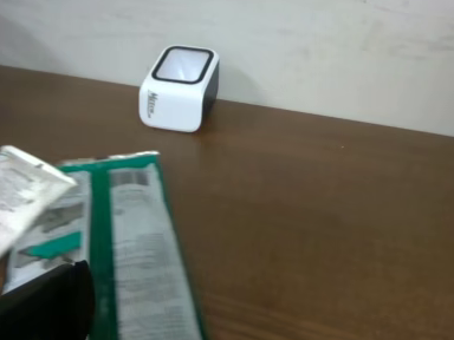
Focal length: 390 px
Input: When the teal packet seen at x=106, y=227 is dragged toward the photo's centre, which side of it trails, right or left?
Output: left
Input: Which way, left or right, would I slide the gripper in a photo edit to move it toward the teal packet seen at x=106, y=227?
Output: left
